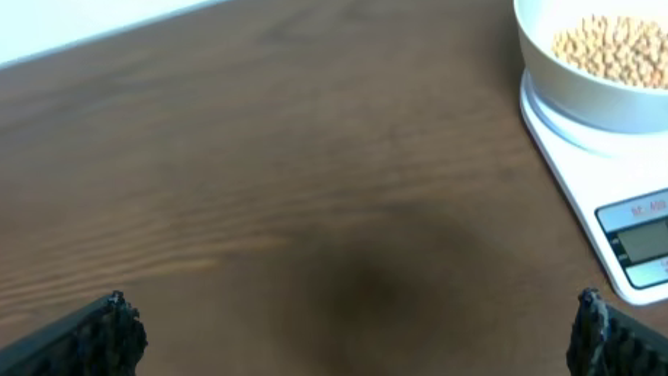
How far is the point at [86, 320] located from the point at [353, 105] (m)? Measured in 3D, the distance from the point at [86, 320] to the point at [353, 105] is 0.35 meters.
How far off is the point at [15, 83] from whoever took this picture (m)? Along the camera's viewing axis, the point at [15, 83] is 0.56 meters out.
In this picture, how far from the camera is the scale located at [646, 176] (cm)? The scale located at [646, 176] has a depth from the camera of 30 centimeters.
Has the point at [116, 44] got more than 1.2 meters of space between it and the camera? Nope.
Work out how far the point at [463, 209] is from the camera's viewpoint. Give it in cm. The point at [463, 209] is at a depth of 34 centimeters.
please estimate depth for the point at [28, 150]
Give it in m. The depth of the point at [28, 150] is 0.49 meters.
